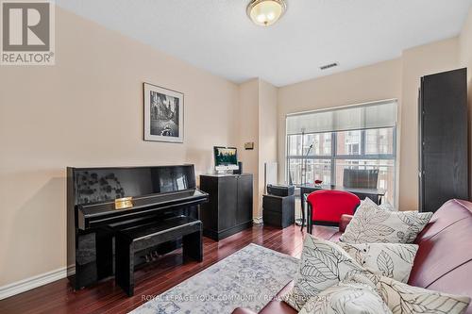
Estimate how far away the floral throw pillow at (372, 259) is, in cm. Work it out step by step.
Edge pixels: (336, 243), (418, 246)
True span ≈ 39.8 cm
Span in pixels = √((418 - 336)² + (246 - 243)²) = 82 px
Focal length ≈ 210 px
Depth = focal length · true span / span in pixels = 210 · 39.8 / 82 = 101.9 cm
